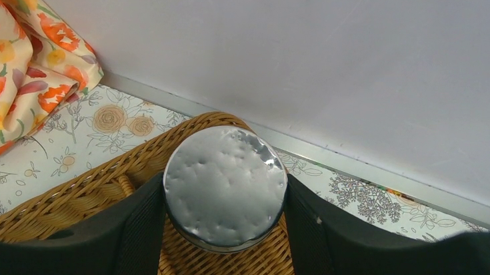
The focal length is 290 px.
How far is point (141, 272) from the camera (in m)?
0.099
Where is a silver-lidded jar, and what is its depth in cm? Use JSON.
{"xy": [225, 176], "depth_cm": 12.6}
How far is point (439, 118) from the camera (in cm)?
23.6
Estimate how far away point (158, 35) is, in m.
0.283
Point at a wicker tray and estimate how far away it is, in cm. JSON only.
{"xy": [250, 274], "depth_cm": 26.7}
